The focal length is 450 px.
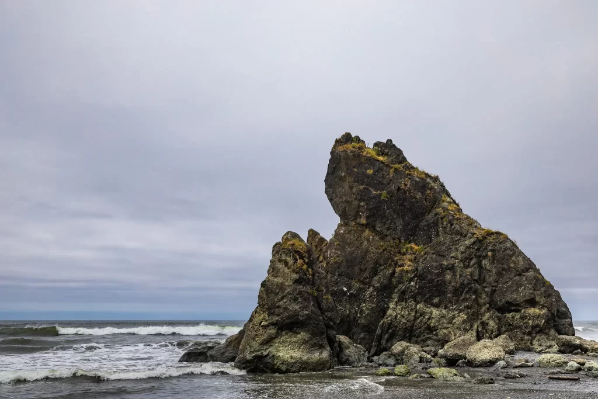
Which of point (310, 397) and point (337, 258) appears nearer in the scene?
point (310, 397)

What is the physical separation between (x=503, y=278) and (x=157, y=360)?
24.8 m

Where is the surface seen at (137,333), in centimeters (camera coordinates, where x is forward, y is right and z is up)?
(7794, -2799, -2318)

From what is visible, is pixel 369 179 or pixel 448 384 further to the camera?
pixel 369 179

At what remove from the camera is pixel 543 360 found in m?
21.6

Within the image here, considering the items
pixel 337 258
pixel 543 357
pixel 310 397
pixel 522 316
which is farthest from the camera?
pixel 337 258

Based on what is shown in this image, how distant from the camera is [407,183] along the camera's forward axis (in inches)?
1437

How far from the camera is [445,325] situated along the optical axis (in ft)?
99.6

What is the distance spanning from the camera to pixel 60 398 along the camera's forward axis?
16.3 metres

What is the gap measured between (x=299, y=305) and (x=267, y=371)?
3763 mm

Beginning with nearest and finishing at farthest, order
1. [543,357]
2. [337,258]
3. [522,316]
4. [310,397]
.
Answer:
[310,397]
[543,357]
[522,316]
[337,258]

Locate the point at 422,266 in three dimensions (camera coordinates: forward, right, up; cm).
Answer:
(3262, 896, -487)

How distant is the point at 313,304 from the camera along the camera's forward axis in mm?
24953

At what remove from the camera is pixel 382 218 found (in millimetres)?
35906

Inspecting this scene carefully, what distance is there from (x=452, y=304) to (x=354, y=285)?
6953 millimetres

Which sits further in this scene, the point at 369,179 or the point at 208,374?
the point at 369,179

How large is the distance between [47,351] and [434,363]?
32.4 meters

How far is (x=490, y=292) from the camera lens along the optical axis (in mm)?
31109

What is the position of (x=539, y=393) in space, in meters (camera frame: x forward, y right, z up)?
(14.95, 7.99, -6.44)

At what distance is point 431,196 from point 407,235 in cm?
376

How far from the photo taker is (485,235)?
1284 inches

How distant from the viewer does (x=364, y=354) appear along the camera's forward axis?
90.1ft

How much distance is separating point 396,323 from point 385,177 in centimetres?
1188
